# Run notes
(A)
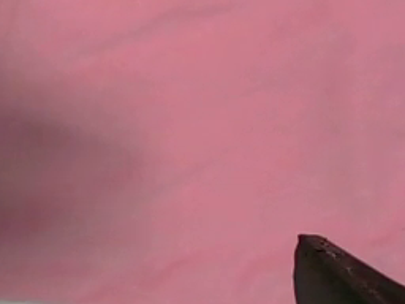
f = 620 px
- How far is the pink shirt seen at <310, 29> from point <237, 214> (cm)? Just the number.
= 8.7
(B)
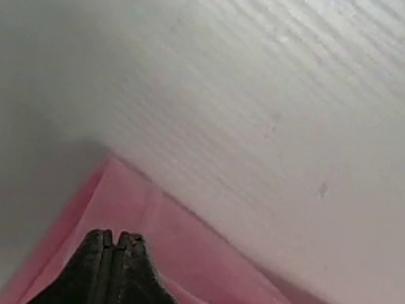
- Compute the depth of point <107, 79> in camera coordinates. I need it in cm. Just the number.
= 21.2
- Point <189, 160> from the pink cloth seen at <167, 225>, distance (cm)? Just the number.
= 2.6
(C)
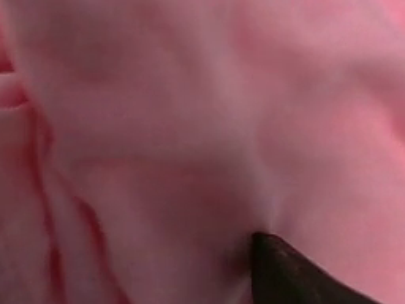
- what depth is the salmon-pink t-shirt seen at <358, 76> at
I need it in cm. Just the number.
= 14.2
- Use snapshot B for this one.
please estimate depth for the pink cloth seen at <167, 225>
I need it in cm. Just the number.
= 23.1
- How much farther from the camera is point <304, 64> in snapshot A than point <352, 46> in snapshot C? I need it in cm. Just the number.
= 12.5
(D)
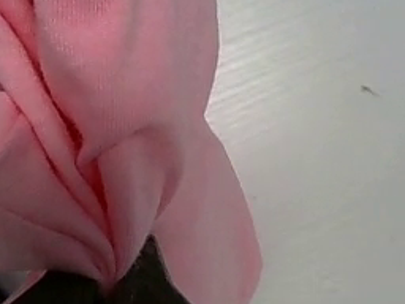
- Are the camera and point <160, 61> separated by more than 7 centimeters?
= yes
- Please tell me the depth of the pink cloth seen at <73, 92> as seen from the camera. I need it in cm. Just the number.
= 10.7
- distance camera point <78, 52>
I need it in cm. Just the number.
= 10.5
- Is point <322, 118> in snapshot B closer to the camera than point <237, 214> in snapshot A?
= yes
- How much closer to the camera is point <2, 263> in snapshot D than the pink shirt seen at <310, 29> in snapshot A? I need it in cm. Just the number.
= 14.9
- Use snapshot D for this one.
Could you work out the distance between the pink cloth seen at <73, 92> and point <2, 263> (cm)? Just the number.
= 3.3
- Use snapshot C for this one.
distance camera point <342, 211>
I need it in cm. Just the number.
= 15.1
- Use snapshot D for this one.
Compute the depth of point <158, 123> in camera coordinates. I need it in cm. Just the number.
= 11.4
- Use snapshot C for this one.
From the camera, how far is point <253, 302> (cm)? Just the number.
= 14.8
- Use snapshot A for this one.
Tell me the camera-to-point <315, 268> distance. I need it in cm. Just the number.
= 13.1
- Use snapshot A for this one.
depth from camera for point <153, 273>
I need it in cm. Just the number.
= 28.3
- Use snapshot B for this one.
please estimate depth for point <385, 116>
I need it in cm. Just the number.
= 22.7
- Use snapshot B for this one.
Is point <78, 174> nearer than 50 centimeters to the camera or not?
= yes
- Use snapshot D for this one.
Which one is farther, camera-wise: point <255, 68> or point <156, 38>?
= point <255, 68>
